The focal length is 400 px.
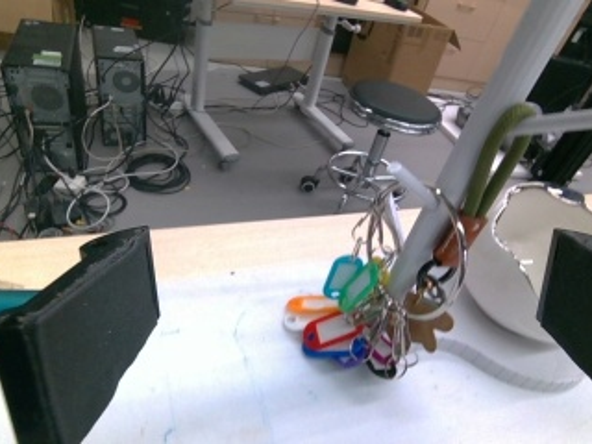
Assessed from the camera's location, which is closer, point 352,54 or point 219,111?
point 219,111

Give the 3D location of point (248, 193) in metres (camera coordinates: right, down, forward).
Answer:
(-0.173, -0.106, 1.491)

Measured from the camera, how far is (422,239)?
0.801 feet

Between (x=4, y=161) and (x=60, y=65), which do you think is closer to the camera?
(x=60, y=65)

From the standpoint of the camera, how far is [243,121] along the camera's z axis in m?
1.883

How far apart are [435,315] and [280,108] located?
6.329ft

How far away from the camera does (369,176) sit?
1503 mm

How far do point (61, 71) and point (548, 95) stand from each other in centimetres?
310.4

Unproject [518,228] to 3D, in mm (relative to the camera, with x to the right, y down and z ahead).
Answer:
(205, 6, 363)

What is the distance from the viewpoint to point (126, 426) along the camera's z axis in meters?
0.235

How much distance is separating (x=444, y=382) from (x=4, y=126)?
174.8 centimetres

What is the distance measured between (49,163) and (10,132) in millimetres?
375

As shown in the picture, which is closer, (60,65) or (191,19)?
(60,65)

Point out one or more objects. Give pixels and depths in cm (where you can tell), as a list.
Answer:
- pole [476,143]: 19.9 cm
- tags [332,320]: 29.2 cm
- bowl [522,265]

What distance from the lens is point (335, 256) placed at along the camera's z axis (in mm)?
390

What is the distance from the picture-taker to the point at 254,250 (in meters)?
0.380

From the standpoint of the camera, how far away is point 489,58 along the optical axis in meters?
2.799

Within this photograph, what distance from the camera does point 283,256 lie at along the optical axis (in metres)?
0.379
